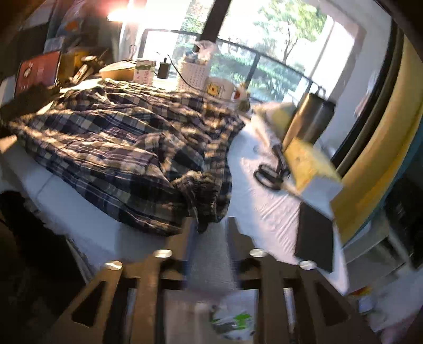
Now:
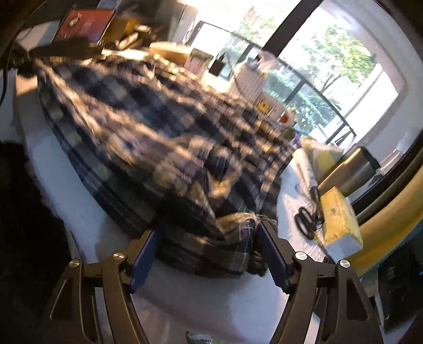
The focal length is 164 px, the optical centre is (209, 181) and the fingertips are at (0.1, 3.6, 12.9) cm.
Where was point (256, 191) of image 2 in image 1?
[200, 158]
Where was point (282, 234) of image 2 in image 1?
[240, 190]
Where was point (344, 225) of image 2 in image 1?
[310, 168]
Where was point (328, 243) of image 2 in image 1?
[301, 190]
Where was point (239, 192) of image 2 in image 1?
[181, 162]
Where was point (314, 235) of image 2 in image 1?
[282, 186]
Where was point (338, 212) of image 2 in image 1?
[302, 159]
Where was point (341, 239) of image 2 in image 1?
[313, 182]
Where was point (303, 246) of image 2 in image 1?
[269, 198]
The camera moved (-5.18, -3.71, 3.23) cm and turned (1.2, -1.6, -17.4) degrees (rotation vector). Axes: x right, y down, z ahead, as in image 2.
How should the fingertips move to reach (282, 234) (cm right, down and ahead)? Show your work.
Match in image 1: (240, 190)
Lens distortion: too large to triangulate
Depth ≈ 18.6 cm
Right of the camera ≈ 9.3 cm
Down from the camera ≈ 6.7 cm
Offset = (right, down, depth) - fingertips = (9.3, 6.7, 18.6) - (0.1, 3.6, 12.9) = (9.2, 3.1, 5.7) cm
If I closed now, would that point be between the fingertips? no
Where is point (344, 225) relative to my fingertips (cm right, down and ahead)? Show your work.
Match in image 1: (310, 168)
Lens distortion: too large to triangulate
Depth ≈ 19.1 cm
Right of the camera ≈ 22.0 cm
Down from the camera ≈ 7.1 cm
Offset = (right, down, depth) - fingertips = (22.0, 7.1, 19.1) - (0.1, 3.6, 12.9) = (21.9, 3.5, 6.2) cm
If I closed now, would that point be between the fingertips? no
